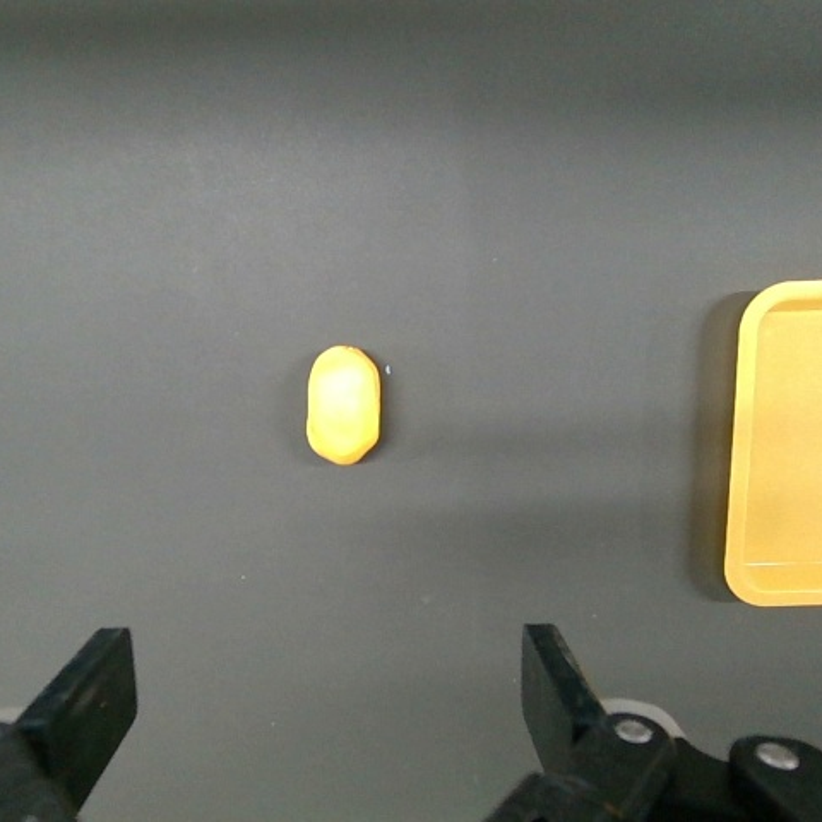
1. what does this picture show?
A gripper's view of a grey surface holding a small yellow rounded object and part of a yellow tray.
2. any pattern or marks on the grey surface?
It's plain matte grey with a few tiny pale specks scattered on it.
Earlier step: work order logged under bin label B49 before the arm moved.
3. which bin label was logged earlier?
B49
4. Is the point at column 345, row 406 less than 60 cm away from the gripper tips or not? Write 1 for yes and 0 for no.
1
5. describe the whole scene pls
A small rounded yellow object sits alone on a plain grey surface. A yellow tray with rounded corners is partly in view at the right edge. Black gripper fingers show at the bottom left and bottom right.
